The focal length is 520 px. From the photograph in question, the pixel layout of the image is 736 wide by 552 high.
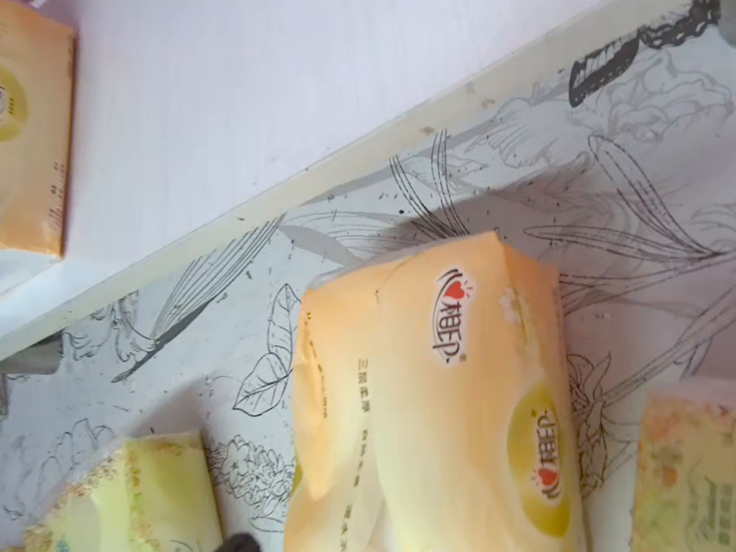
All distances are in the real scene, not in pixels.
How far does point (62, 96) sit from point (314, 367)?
7.72 inches

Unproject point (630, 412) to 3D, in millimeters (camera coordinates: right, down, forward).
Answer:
(89, 43, 161)

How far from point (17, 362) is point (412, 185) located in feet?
1.045

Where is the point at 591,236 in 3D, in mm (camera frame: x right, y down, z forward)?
(83, -14, 179)

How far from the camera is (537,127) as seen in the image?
0.201 meters

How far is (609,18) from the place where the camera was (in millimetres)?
126

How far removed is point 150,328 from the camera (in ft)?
1.194

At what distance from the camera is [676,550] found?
113 mm

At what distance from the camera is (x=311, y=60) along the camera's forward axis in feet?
0.640

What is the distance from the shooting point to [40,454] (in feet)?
1.395

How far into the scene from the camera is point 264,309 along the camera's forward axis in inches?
11.62

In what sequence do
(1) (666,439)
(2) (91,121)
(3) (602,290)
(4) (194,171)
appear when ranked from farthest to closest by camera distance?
(2) (91,121)
(4) (194,171)
(3) (602,290)
(1) (666,439)

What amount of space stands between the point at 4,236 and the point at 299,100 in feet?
0.523

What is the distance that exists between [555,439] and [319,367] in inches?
3.80

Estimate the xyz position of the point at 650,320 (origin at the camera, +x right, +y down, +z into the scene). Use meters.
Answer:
(0.096, 0.014, 0.160)

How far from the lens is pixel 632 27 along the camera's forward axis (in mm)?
128

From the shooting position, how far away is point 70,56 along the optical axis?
0.316 meters

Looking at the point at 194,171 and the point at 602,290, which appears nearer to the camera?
the point at 602,290

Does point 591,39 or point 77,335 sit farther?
point 77,335

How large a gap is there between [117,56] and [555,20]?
0.232 m

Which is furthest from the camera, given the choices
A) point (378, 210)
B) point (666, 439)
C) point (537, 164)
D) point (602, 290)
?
point (378, 210)

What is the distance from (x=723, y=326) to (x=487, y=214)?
0.100 metres
